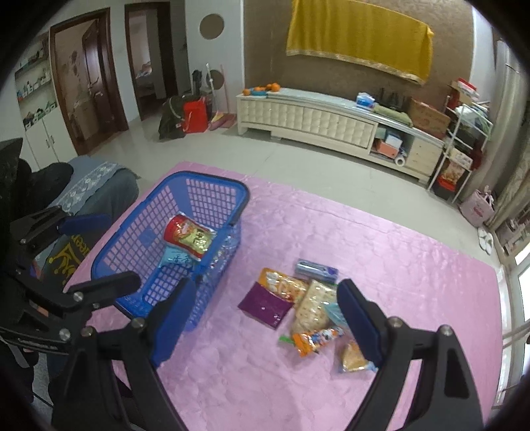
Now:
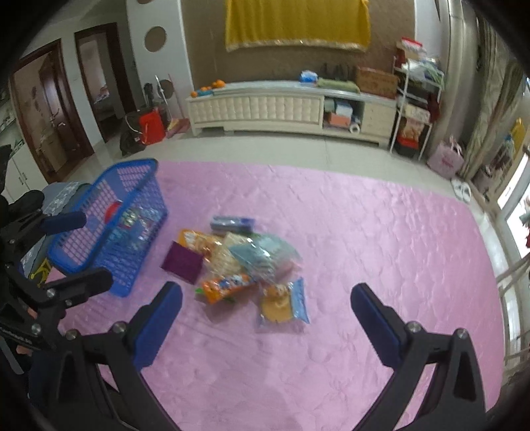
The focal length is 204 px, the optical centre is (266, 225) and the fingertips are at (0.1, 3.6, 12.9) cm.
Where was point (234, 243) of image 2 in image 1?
[320, 294]
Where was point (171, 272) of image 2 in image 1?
[250, 313]
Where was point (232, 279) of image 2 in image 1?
[323, 334]
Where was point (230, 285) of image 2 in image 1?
[321, 340]
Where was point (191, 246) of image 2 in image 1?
[274, 289]
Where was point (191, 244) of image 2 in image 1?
[273, 286]
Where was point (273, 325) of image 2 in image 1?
[347, 372]
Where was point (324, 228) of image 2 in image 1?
[391, 285]
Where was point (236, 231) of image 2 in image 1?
[320, 280]
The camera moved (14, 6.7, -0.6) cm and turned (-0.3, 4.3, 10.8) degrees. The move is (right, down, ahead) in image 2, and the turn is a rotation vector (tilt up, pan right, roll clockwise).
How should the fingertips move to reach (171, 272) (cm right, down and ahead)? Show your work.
Same point in image 1: (250, 313)
Lens distortion: too large to triangulate
Estimated depth ≈ 31.2 cm
Right of the camera ≈ -16.1 cm
Down from the camera ≈ 7.9 cm
From the fingertips = (right, down, depth) − fingertips = (-16.1, 7.9, 31.2) − (0.1, 3.6, 12.9) = (-16.2, 4.3, 18.3) cm
Between the fingers? no
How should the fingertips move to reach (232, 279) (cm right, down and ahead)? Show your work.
Same point in image 1: (323, 334)
Lens distortion: too large to triangulate
Estimated depth ≈ 27.4 cm
Right of the camera ≈ -4.7 cm
Down from the camera ≈ 7.5 cm
From the fingertips = (right, down, depth) − fingertips = (-4.7, 7.5, 27.4) − (0.1, 3.6, 12.9) = (-4.8, 3.9, 14.5) cm
Between the fingers? no
